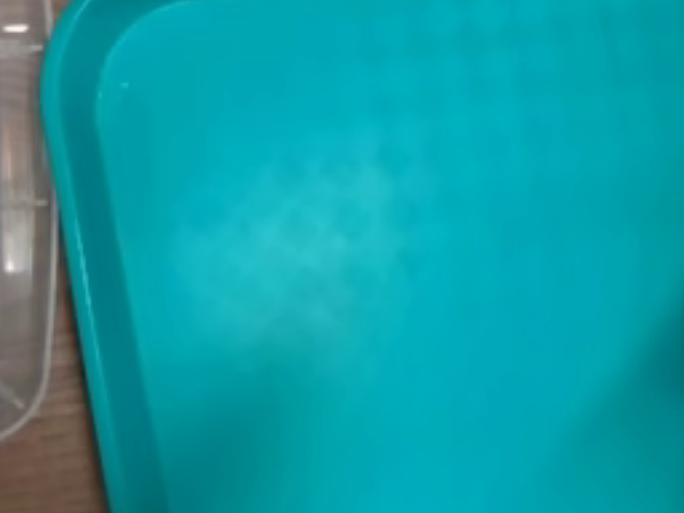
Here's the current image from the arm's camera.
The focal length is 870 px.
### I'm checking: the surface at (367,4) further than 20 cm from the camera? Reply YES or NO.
YES

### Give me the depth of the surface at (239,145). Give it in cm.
27.8 cm

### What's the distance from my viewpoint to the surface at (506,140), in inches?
11.8 in

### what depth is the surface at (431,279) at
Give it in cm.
29.1 cm

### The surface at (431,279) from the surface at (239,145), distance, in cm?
7.7 cm

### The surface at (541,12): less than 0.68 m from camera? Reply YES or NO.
YES

